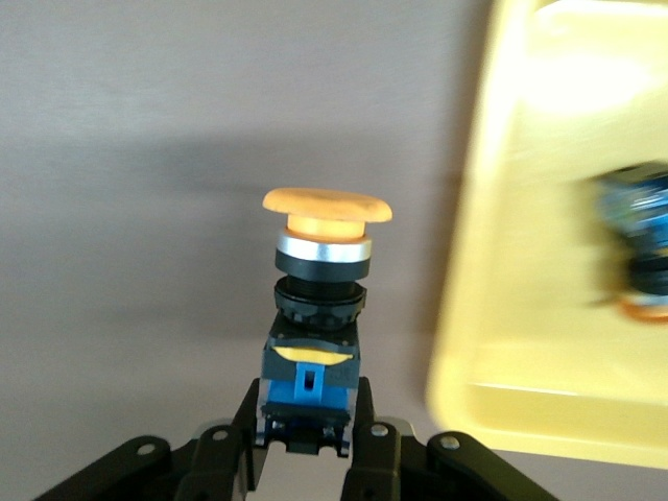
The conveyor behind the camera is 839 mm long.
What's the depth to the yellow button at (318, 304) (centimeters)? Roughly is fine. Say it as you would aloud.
Twelve centimetres.
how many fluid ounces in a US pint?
16 US fl oz
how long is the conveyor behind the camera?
The conveyor is 839 mm long.
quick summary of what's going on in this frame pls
A black two-fingered gripper is holding a push-button switch with an orange mushroom head over a plain grey surface. To the right is a yellow tray with a similar part lying in it, cut off by the edge of the photo.
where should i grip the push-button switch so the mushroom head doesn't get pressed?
By the sides of its body
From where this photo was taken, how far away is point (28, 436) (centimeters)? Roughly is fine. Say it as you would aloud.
Thirty centimetres.
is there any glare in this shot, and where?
Yes, there's a bright washed-out reflection at the top right, inside the tray.
